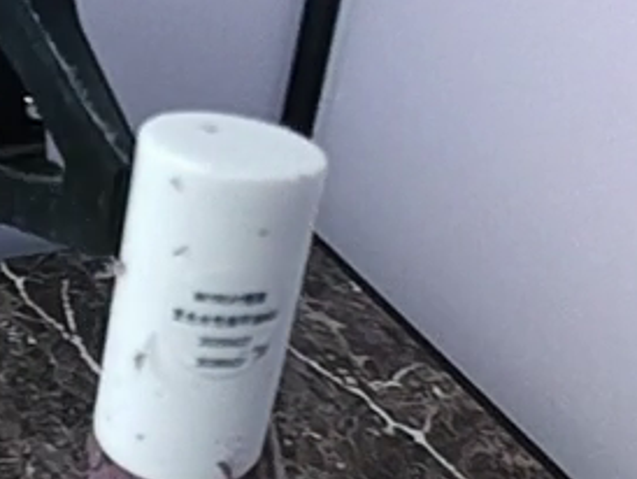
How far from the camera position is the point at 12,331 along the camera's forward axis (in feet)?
2.218

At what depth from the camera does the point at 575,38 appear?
648 millimetres

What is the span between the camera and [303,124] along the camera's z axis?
952mm

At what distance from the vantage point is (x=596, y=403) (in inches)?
26.80

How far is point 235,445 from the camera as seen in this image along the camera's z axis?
2.74 inches

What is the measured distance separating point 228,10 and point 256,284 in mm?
820

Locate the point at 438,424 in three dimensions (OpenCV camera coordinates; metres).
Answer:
(0.112, 0.168, 0.714)

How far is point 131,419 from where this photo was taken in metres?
0.067

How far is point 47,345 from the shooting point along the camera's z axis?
2.214 ft

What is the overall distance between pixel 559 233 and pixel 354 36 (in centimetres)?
33.3

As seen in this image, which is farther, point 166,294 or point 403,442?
point 403,442

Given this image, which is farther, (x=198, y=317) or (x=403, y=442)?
(x=403, y=442)

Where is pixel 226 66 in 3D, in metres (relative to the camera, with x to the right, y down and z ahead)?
(-0.102, -0.194, 0.876)

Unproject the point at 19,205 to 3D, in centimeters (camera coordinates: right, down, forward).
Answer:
(-4.8, -0.5, 12.3)

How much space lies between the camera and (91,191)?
0.106 m

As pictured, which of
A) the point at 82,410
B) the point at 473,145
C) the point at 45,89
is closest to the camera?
the point at 45,89

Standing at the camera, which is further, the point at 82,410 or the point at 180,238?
the point at 82,410

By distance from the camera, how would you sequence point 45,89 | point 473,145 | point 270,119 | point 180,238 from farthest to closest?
1. point 270,119
2. point 473,145
3. point 45,89
4. point 180,238

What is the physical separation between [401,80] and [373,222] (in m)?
0.163

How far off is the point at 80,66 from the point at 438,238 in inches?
28.48

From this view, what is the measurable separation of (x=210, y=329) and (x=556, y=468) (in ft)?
2.370

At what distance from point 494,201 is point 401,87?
16.6 cm

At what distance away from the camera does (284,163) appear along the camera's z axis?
2.45 inches
